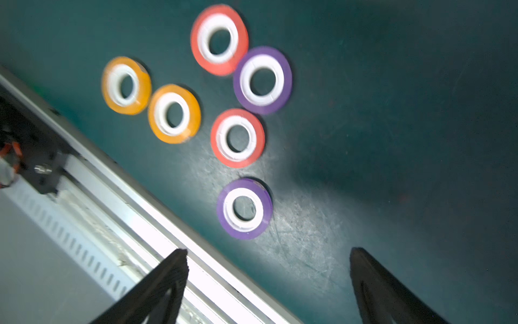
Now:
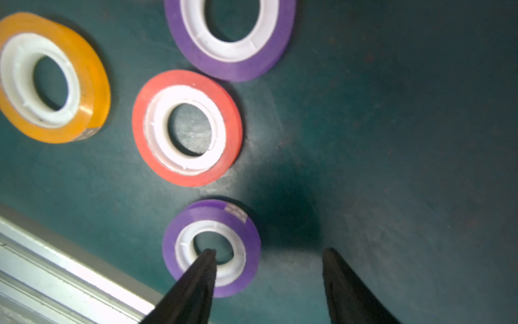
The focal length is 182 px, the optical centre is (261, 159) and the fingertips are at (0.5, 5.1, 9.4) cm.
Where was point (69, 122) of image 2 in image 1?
[180, 133]
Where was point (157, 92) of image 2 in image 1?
[225, 119]
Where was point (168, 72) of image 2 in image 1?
[230, 109]
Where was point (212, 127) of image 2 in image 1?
[249, 136]
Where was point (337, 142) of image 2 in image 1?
[316, 146]
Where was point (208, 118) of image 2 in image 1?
[248, 132]
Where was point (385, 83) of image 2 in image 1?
[341, 115]
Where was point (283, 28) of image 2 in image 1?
[286, 88]
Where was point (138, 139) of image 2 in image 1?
[212, 142]
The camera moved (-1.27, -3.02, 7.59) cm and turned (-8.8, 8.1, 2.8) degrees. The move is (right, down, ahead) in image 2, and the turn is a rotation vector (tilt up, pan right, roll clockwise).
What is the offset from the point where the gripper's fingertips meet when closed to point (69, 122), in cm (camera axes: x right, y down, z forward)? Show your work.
Same point in image 1: (180, 133)
Lens distortion: small
With the camera's turn undone = (180, 133) rotated by (8.8, -8.1, -2.8) degrees = (141, 105)
Parallax in x = 141 - 69 = 72 px
Pixels from centre = 141 - 261 = -120 px
Depth = (focal length * move right - pixels from centre * move ahead) / parallax = (182 * (-1.27) - (-120) * 7.59) / 72 = (-231.14 - (-910.8)) / 72 = 679.66 / 72 = 9.4 cm
Right of the camera = (x - centre x) * depth / focal length = (69 - 261) * 9.4 / 182 = -9.9 cm
Down from the camera = (y - centre y) * depth / focal length = (122 - 159) * 9.4 / 182 = -1.9 cm
Offset = (right, down, depth) - fingertips = (-9.9, -1.9, 9.4) - (0.5, 5.1, 9.4) = (-10.4, -7.0, 0.0) cm
Between the fingers? no
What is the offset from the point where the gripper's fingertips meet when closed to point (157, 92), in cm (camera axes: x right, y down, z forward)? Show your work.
Same point in image 1: (225, 119)
Lens distortion: small
With the camera's turn undone = (225, 119) rotated by (8.8, -8.1, -2.8) degrees = (192, 89)
Parallax in x = 192 - 157 = 35 px
Pixels from centre = 192 - 261 = -69 px
Depth = (focal length * move right - pixels from centre * move ahead) / parallax = (182 * (-1.27) - (-69) * 7.59) / 35 = (-231.14 - (-523.71)) / 35 = 292.57 / 35 = 8.4 cm
Right of the camera: about -4.8 cm
Down from the camera: about -2.9 cm
Offset = (right, down, depth) - fingertips = (-4.8, -2.9, 8.4) - (0.5, 5.1, 9.4) = (-5.3, -8.0, -1.0) cm
Between the fingers? no
